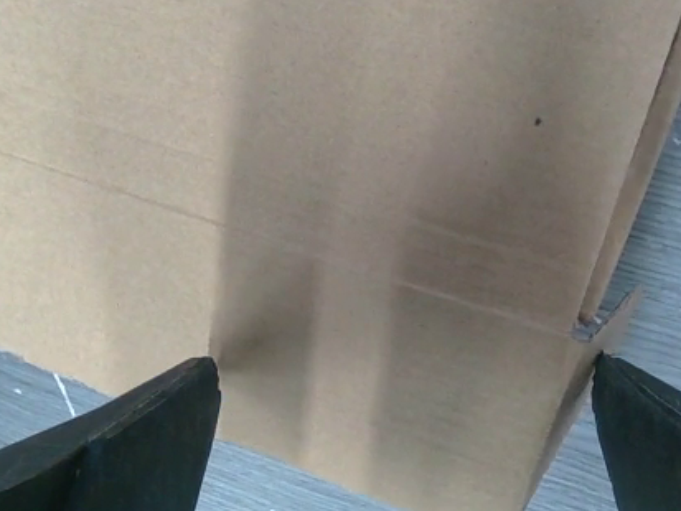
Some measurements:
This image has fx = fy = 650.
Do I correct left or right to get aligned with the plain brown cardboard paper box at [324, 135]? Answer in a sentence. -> The plain brown cardboard paper box is positioned to the gripper's left.
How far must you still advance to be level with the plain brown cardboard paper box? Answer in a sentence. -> The plain brown cardboard paper box lies ahead of the gripper tips, along the gripper axis, by 21 mm.
